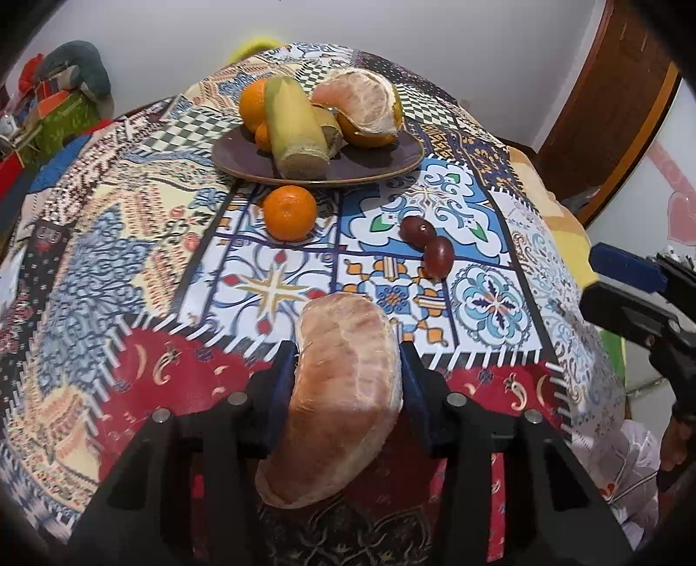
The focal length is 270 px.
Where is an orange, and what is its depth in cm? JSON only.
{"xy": [288, 207], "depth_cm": 14.8}
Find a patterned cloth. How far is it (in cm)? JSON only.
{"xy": [158, 289], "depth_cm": 12.3}
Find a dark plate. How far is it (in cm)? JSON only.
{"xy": [238, 156], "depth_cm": 19.8}
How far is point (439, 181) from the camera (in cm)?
21.6
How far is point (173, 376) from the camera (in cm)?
9.9
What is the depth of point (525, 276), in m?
0.17
